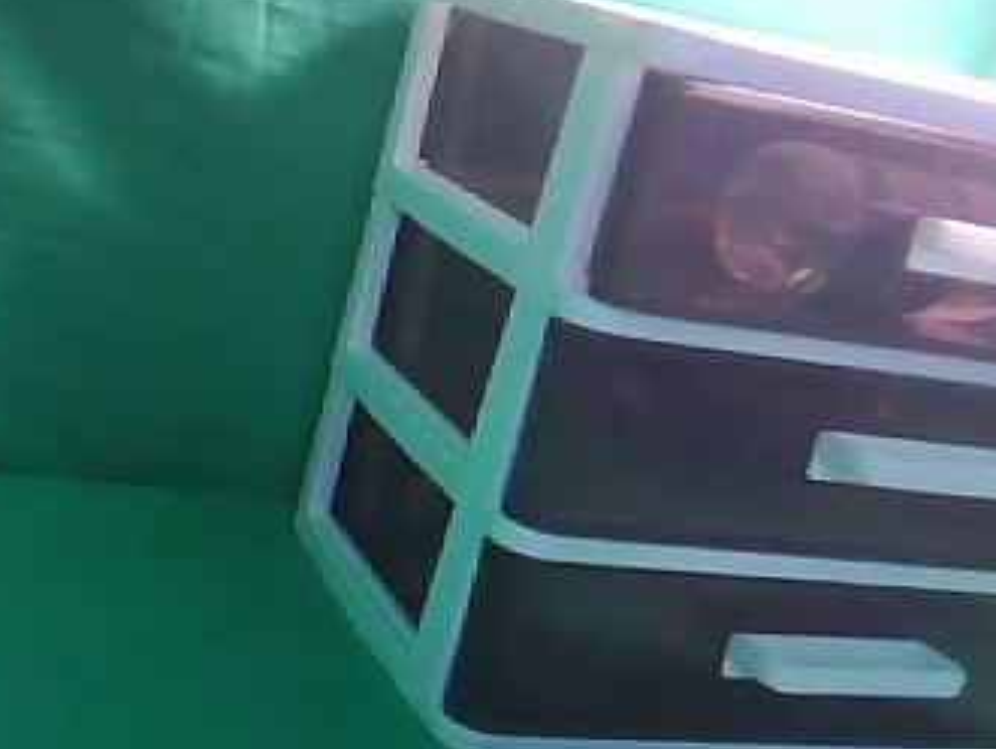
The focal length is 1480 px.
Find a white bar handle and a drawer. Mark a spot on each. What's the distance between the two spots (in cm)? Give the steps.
White bar handle: at (891, 463), depth ≈ 59.1 cm
Drawer: at (650, 442), depth ≈ 58.3 cm
Gap across the image ≈ 9.7 cm
Depth gap = 59.1 - 58.3 = 0.8 cm
Distance = √(gap across the image² + depth gap²) = √(9.7² + 0.8²) = 9.7 cm
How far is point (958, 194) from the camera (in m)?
0.567
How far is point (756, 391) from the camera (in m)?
0.585
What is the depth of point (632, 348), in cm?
56.2
